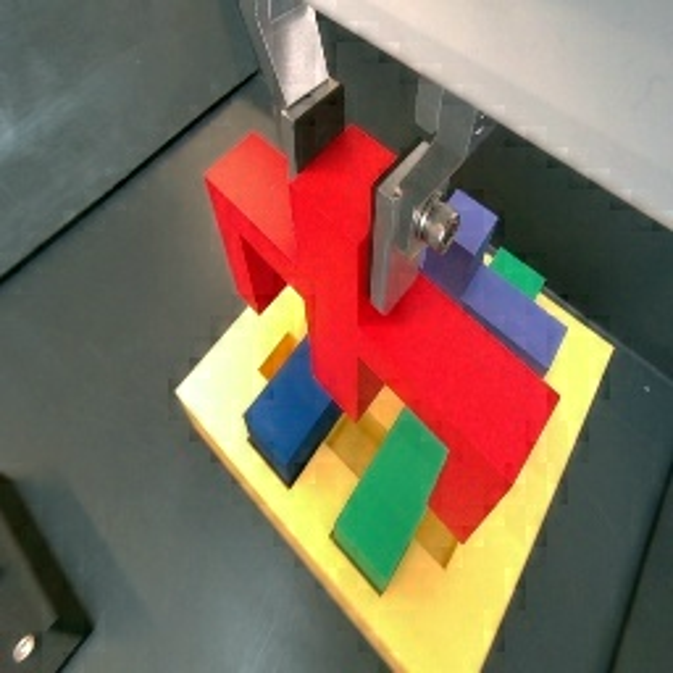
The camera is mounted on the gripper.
The camera sees the spot at pixel 327,169 at a depth of 5 in.
Of the spot at pixel 445,69 and the spot at pixel 114,371, the one with the larger depth is the spot at pixel 114,371.
Along the camera's viewing axis, the spot at pixel 130,574 is 11 in out.
The distance from the camera to the spot at pixel 211,143 is 19 in.
From the spot at pixel 211,143 to the spot at pixel 130,574 it is 14 in.
